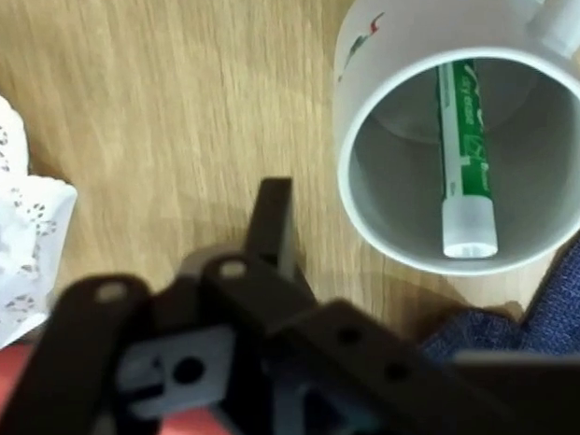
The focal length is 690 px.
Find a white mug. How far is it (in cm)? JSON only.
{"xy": [451, 8], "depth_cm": 22.2}
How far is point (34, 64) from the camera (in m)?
0.314
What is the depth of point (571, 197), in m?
0.233
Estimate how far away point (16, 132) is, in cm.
31.2
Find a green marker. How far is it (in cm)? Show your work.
Position in the image: (468, 206)
Opposite edges: (441, 160), (487, 158)
Apparent span = √((487 − 441)² + (160 − 158)²) = 46 px
Real span ≈ 1.4 cm
Distance from the camera = focal length × real span / apparent span = 690 × 1.4 / 46 = 21.0 cm
